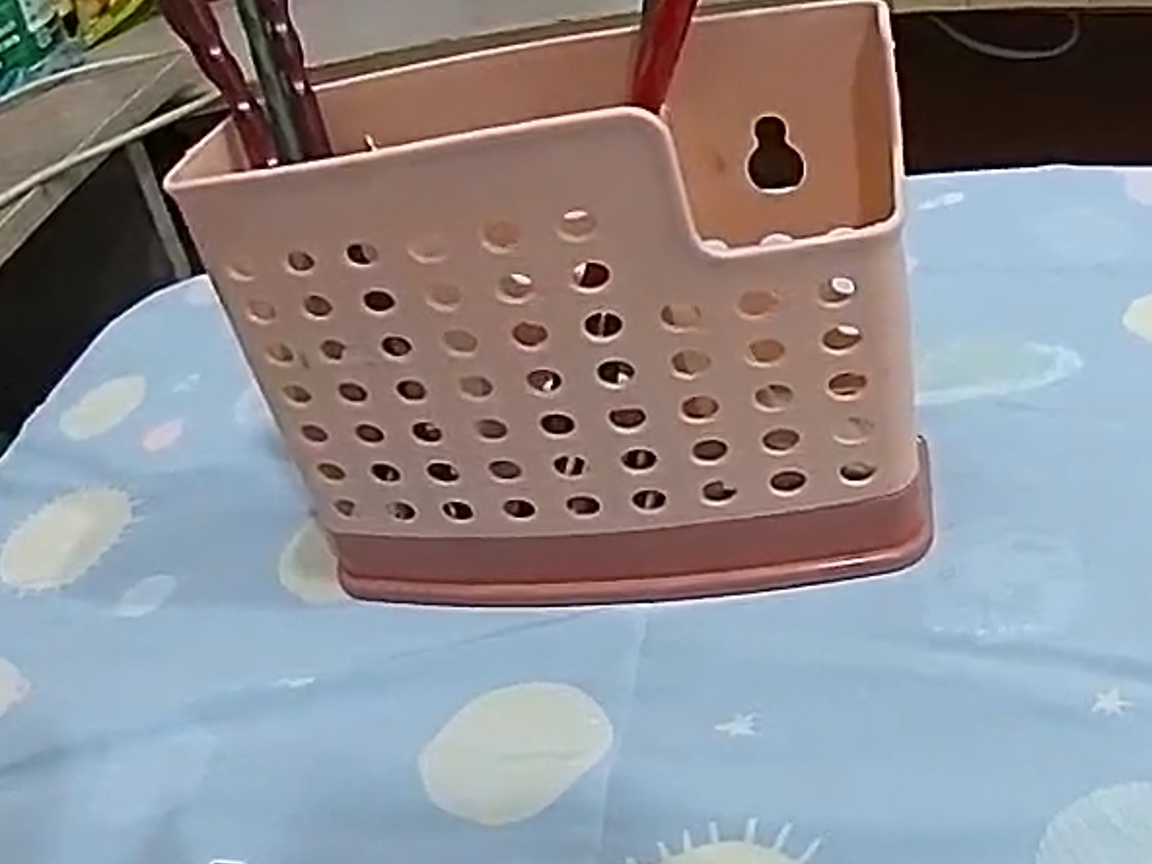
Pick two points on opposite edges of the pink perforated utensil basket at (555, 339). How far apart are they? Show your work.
Actual size ≈ 16.0 cm
Opposite edges: (521, 45), (583, 602)
Size in pixels = √((583 − 521)² + (602 − 45)²) = 560 px
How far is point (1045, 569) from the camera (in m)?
0.332
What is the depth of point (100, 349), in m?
0.536
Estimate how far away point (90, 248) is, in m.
0.712
